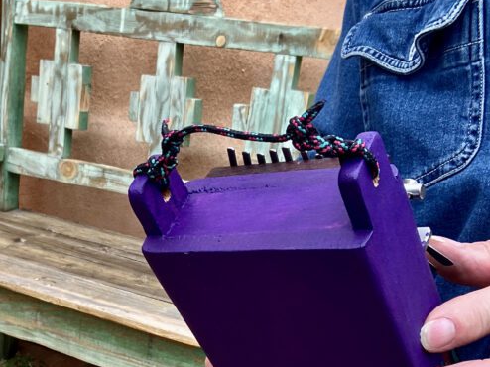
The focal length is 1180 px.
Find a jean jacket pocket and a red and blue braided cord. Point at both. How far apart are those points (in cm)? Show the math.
Jean jacket pocket: at (425, 75), depth ≈ 74.4 cm
Red and blue braided cord: at (292, 133), depth ≈ 58.0 cm
Difference across the image ≈ 10.4 cm
Depth difference = 74.4 - 58.0 = 16.4 cm
Straight-line distance = sqrt(difference across the image^2 + depth difference^2) = sqrt(10.4^2 + 16.4^2) = 19.4 cm
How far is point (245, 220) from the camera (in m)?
0.593
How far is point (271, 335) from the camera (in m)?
0.615
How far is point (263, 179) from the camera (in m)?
0.617
